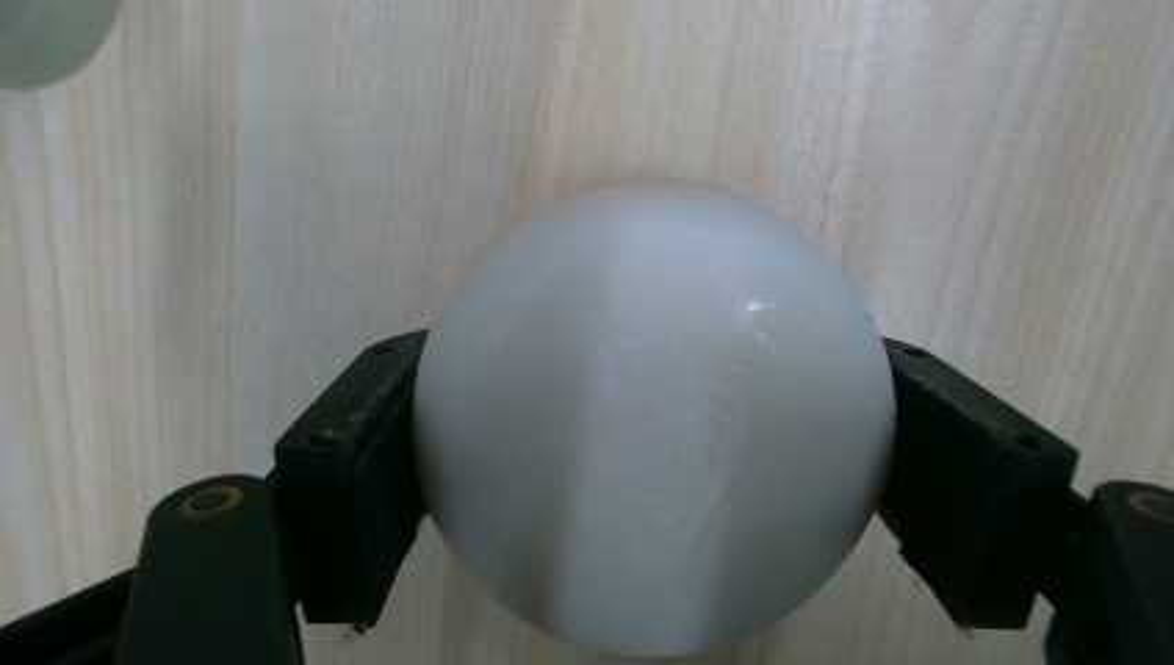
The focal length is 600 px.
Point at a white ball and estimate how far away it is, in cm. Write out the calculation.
Location: (657, 411)
Edge pixels: (485, 586), (818, 252)
Span in the image = √((818 - 485)² + (586 - 252)²) = 472 px
Real span ≈ 6.1 cm
Distance = focal length × real span / span in the image = 600 × 6.1 / 472 = 7.8 cm
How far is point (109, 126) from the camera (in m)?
0.10
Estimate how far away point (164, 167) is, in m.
0.10
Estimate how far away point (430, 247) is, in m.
0.11
